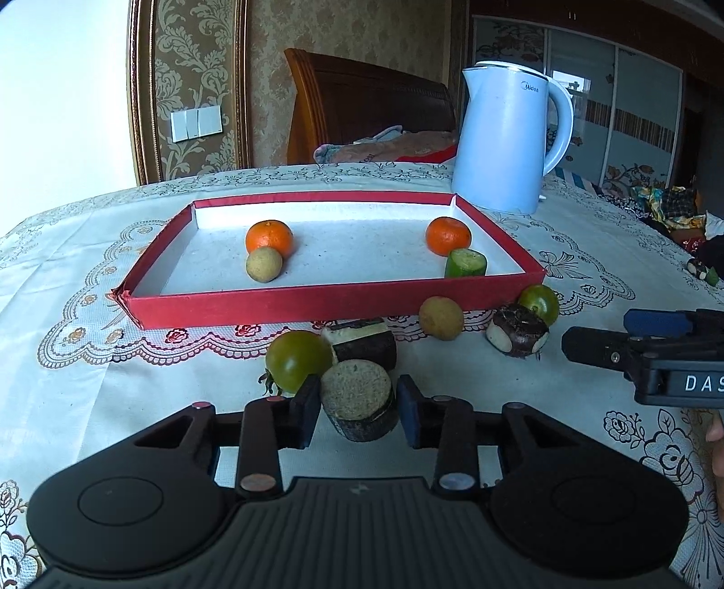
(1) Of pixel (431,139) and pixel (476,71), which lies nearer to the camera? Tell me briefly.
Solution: Comparing how far pixel (431,139) and pixel (476,71) are from the camera, the nearer is pixel (476,71).
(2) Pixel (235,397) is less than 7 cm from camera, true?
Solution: no
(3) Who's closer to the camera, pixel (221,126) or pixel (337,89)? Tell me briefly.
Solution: Between pixel (221,126) and pixel (337,89), the one closer to the camera is pixel (221,126).
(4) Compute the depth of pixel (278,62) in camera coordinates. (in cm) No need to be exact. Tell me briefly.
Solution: The camera is separated from pixel (278,62) by 102 cm.
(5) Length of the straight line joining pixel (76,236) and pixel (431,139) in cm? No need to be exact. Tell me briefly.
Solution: Measured in 3D, the distance from pixel (76,236) to pixel (431,139) is 165 cm.
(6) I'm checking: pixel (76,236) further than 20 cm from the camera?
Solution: yes
